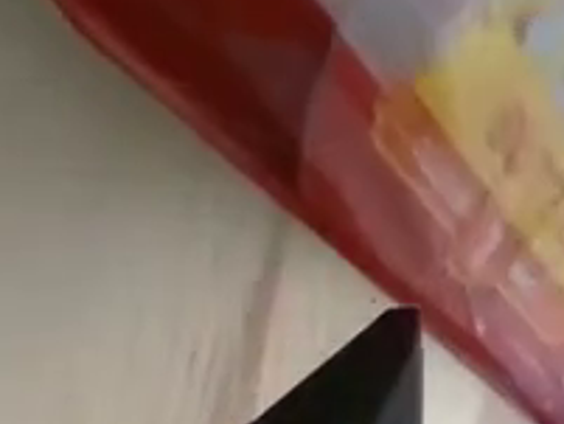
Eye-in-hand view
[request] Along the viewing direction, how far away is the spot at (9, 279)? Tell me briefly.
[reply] Relative to the camera, the spot at (9, 279) sits at a depth of 10.9 cm.
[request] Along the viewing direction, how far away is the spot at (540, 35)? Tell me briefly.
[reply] Relative to the camera, the spot at (540, 35) sits at a depth of 11.8 cm.
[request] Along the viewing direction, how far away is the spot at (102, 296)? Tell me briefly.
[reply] Relative to the camera, the spot at (102, 296) sits at a depth of 11.5 cm.
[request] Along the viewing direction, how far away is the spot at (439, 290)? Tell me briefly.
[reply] Relative to the camera, the spot at (439, 290) sits at a depth of 13.6 cm.
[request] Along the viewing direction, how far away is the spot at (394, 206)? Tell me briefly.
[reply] Relative to the camera, the spot at (394, 206) sits at a depth of 12.3 cm.
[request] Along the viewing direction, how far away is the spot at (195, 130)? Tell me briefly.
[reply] Relative to the camera, the spot at (195, 130) sits at a depth of 10.7 cm.
